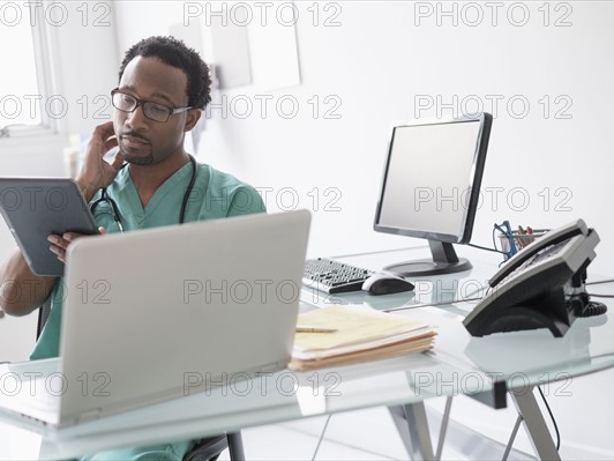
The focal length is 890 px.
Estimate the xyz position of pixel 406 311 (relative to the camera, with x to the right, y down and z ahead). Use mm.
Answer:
(181, 146, 1616)

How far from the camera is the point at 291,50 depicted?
301cm

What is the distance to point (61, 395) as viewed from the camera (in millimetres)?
1047

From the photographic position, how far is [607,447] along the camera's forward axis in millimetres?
2155

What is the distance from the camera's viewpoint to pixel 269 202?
3.21 m

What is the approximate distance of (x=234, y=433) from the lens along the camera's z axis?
1.46m

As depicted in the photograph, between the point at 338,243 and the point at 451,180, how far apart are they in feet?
3.53

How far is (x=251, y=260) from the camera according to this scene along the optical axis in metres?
1.12

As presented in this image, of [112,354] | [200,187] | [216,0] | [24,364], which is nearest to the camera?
[112,354]

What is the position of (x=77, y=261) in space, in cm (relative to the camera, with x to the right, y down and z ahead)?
(-25, 3, 97)

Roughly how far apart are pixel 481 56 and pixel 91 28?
96.6 inches

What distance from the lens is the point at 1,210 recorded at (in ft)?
5.20

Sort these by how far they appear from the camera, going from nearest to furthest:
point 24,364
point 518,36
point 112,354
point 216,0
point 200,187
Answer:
point 112,354, point 24,364, point 200,187, point 518,36, point 216,0

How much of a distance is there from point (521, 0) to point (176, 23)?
1813mm

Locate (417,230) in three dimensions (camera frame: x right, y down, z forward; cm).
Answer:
(25, 0, 204)

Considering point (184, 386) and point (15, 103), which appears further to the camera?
point (15, 103)

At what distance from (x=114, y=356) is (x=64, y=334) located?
74 mm

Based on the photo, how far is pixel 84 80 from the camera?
4.24 m

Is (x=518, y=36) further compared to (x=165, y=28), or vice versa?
(x=165, y=28)

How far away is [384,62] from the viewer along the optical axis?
2669mm

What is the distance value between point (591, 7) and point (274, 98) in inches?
52.3

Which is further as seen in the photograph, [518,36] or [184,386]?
[518,36]

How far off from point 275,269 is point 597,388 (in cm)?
131
